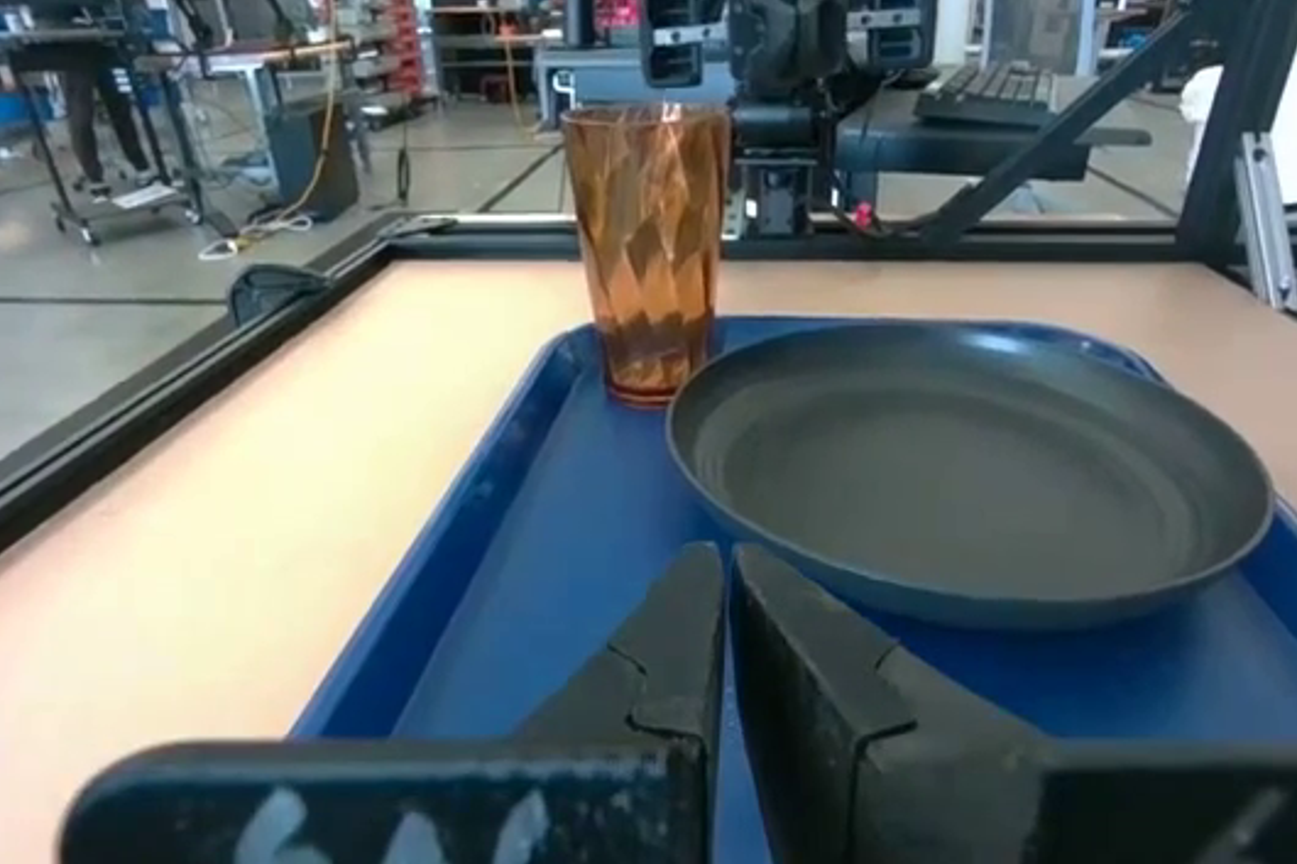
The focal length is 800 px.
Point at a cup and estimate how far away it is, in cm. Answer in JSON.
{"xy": [649, 150], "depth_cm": 39.4}
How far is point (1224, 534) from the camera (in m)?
0.306
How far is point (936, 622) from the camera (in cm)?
30.5
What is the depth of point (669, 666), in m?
0.068
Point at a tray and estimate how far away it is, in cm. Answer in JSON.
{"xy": [1285, 659], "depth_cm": 28.6}
